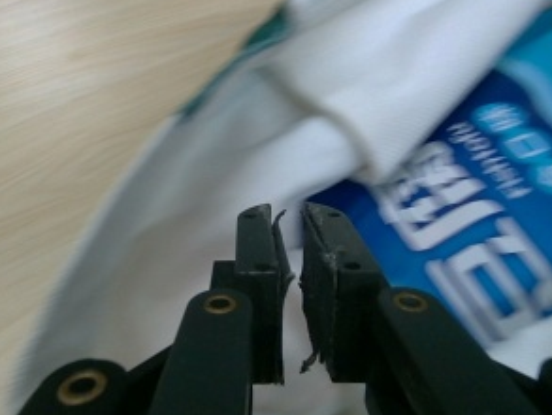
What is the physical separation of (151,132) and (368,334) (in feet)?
0.674

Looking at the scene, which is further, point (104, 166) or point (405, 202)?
point (104, 166)

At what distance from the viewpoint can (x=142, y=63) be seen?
10.56 inches

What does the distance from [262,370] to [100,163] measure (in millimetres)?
194

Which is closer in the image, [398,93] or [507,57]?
[398,93]

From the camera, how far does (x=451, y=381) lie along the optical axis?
5.2 centimetres

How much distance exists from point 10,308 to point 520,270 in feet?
0.734

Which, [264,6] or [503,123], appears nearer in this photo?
[503,123]

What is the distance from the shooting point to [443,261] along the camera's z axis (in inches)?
6.01

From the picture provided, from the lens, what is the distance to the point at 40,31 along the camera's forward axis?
27.2cm

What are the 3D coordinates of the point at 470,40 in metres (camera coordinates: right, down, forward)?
(0.073, -0.063, 0.158)

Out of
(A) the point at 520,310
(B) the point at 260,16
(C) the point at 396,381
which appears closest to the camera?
(C) the point at 396,381

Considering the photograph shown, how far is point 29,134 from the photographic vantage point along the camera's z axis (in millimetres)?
236

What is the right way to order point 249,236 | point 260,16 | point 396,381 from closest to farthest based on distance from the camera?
point 396,381, point 249,236, point 260,16

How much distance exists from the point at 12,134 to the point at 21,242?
0.071m

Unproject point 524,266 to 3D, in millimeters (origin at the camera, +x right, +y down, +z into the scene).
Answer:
(89, 21, 150)

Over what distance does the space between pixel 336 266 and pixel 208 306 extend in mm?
25

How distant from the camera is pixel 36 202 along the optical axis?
8.57 inches

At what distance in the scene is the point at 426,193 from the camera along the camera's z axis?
0.161 meters

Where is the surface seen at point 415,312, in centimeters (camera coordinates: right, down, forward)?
(2.3, 1.7, 6.8)

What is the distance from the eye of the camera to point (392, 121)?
153 mm

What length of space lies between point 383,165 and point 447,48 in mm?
50

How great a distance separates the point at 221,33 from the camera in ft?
0.942
